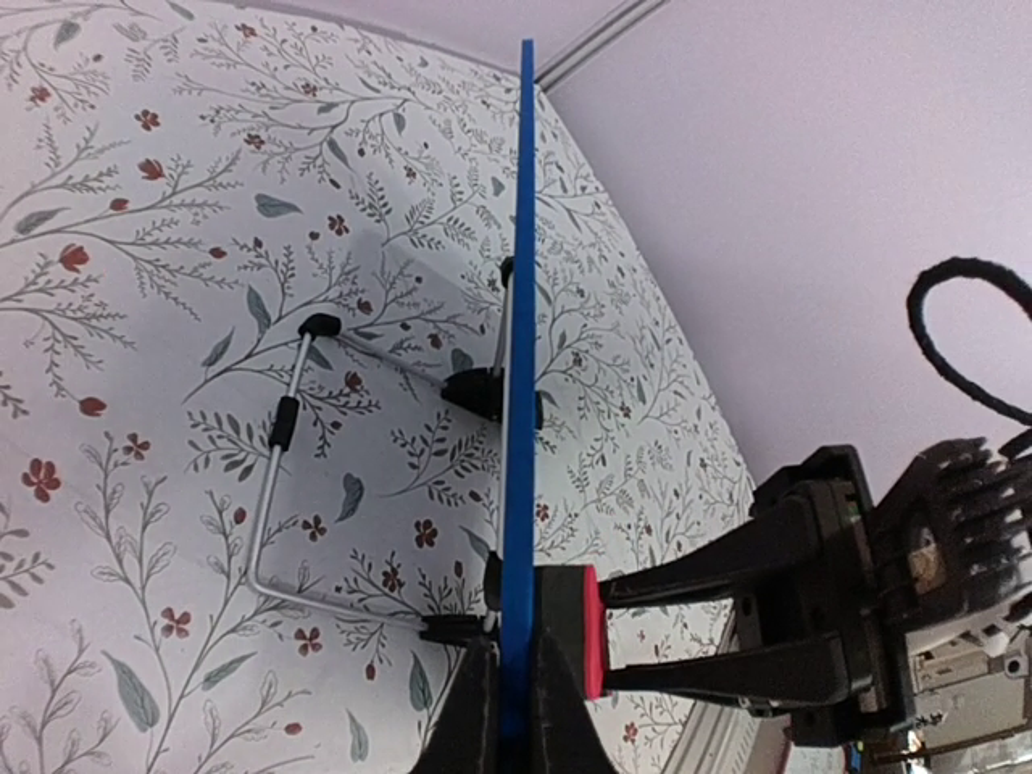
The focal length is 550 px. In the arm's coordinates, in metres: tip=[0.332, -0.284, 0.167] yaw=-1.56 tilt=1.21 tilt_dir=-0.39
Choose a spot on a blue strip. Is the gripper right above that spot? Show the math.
Blue strip: at (518, 568)
Going straight down, the gripper lands at: (228, 656)
Gap right in the picture ≈ -0.005 m (as if seen from straight overhead; perspective puts the point's pixel right of the landing spot)
Gap up in the picture ≈ 0.015 m
Picture right, in the arm's axes = (cos(yaw), sin(yaw)) = (cos(-1.56), sin(-1.56)) = (0.011, -1.000)
Picture up, in the arm's axes = (-sin(yaw), cos(yaw)) = (1.000, 0.011)
Move = gap right × picture right + gap up × picture up = -0.005 × (0.011, -1.000) + 0.015 × (1.000, 0.011) = (0.015, 0.005) m
Target = tip + move = (0.332, -0.284) + (0.015, 0.005) = (0.347, -0.279) m
Length of the move = √(0.015² + 0.005²) = 0.016 m
Lined up (within 0.02 m)? 0.016 < 0.02, so yes
